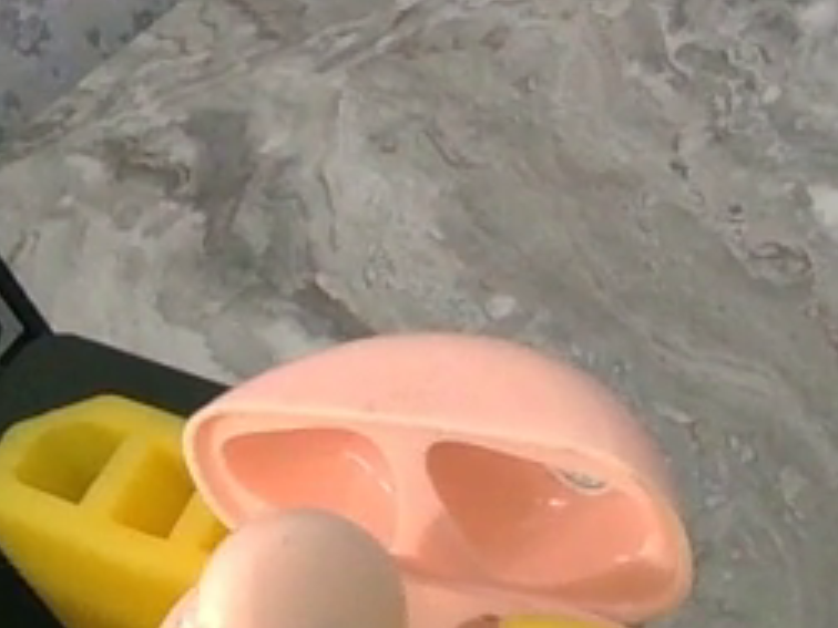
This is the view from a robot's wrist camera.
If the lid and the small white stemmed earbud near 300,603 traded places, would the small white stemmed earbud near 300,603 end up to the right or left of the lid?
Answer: right
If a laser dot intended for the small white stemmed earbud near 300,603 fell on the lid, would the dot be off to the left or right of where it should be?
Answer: right
